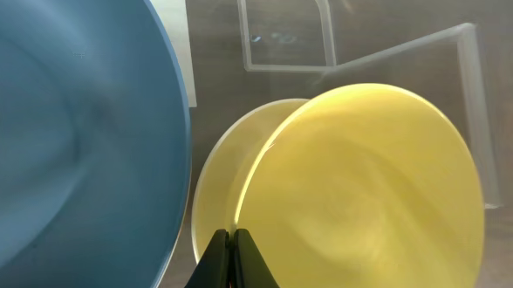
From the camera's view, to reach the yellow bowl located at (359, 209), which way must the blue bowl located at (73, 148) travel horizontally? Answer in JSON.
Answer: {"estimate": "right"}
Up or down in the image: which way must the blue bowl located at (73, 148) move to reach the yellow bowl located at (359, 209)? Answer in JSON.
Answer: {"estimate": "down"}
